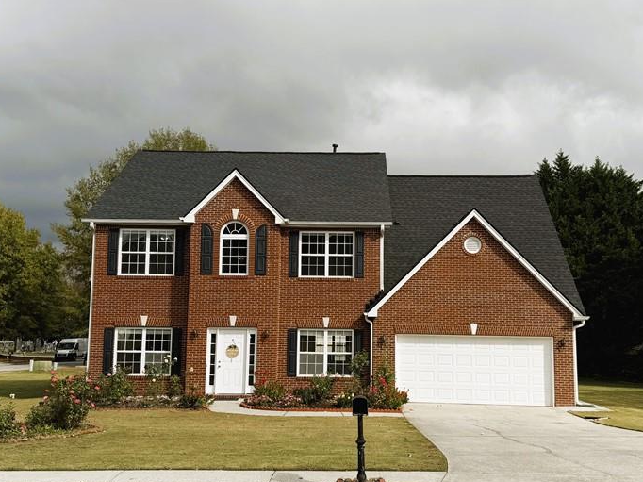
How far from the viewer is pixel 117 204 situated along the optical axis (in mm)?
24388

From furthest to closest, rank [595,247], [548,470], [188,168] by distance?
[595,247]
[188,168]
[548,470]

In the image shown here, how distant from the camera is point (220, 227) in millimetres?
23363

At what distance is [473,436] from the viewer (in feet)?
47.7

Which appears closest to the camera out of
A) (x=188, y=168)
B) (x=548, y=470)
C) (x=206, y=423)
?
(x=548, y=470)

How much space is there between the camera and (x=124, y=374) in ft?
70.6

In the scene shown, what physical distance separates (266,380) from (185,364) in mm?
2744

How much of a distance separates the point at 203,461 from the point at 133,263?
46.3 feet

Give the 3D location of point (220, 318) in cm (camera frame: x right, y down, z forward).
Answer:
(-337, 258, 2297)

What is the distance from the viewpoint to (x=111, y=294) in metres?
23.6

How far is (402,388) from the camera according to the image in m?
22.3

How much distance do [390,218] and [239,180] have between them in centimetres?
526

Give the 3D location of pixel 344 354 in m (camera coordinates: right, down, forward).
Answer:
(0.78, 3.81, 23.11)

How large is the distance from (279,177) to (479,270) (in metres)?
8.42

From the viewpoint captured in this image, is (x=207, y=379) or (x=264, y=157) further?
(x=264, y=157)

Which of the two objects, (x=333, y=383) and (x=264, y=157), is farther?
(x=264, y=157)

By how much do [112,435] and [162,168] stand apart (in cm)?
1475

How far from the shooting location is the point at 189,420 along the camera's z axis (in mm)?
17085

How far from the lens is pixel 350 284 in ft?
76.8

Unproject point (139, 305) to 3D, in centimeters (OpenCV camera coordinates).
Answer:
(-620, 219, 2357)

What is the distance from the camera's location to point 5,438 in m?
13.0

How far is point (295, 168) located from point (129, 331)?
8832mm

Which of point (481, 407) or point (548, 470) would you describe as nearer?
point (548, 470)
